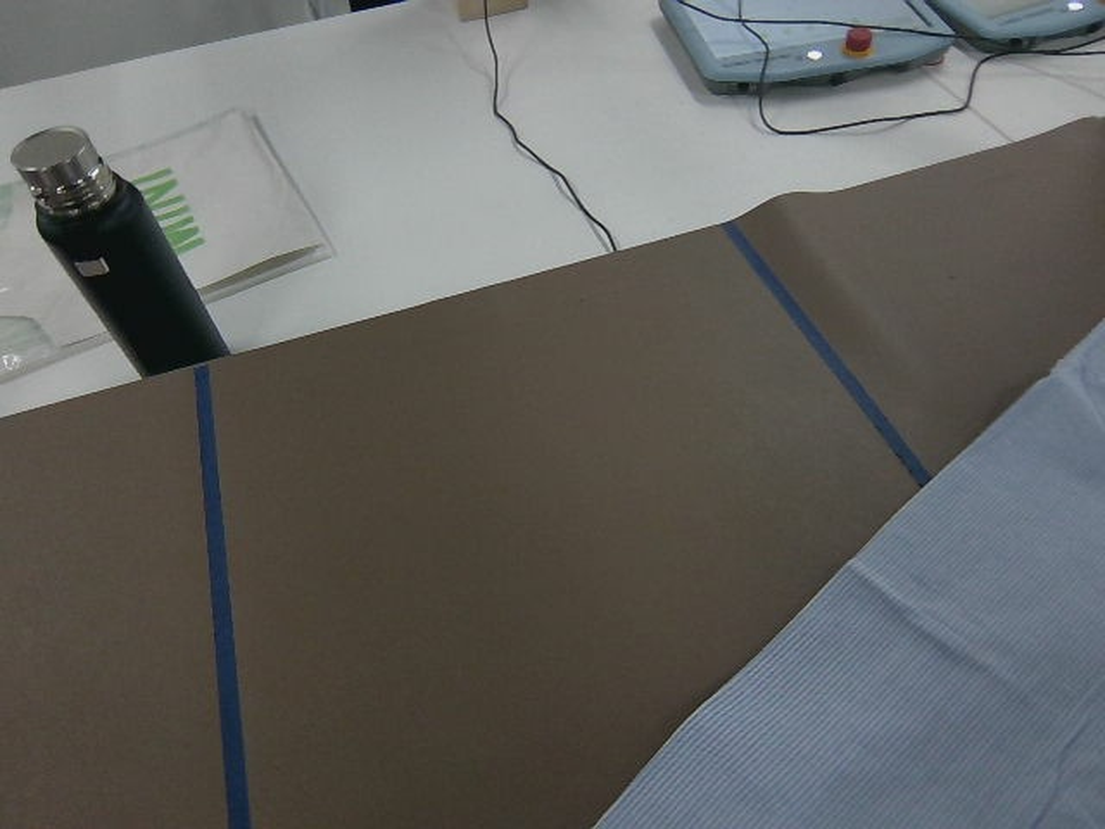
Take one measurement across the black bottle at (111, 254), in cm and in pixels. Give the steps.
Real size ≈ 6.8 cm
Opposite edges: (71, 279), (160, 226)
Size in the image = √((160 - 71)² + (279 - 226)²) = 104 px
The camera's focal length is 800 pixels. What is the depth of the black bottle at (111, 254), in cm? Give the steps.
Depth = focal length · real size / size in the image = 800 · 6.8 / 104 = 52.3 cm
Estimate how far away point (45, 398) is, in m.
0.676
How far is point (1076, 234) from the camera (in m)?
0.594
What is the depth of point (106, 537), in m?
0.475
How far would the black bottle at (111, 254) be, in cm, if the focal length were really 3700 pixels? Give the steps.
Depth = focal length · real size / size in the image = 3700 · 6.8 / 104 = 241.9 cm
